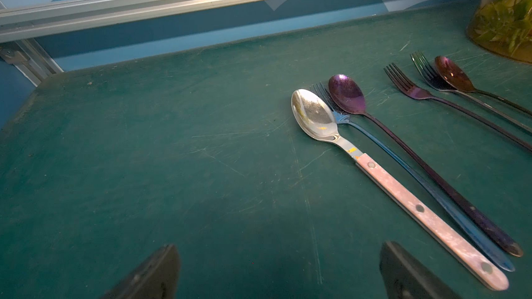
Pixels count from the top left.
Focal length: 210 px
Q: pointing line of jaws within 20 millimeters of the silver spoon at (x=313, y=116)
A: no
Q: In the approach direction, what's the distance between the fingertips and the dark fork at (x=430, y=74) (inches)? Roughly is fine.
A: Around 8 inches forward.
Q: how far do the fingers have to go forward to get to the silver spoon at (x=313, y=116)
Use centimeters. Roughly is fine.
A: 13 centimeters ahead.
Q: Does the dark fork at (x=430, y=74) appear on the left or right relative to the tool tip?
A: I'd say right.
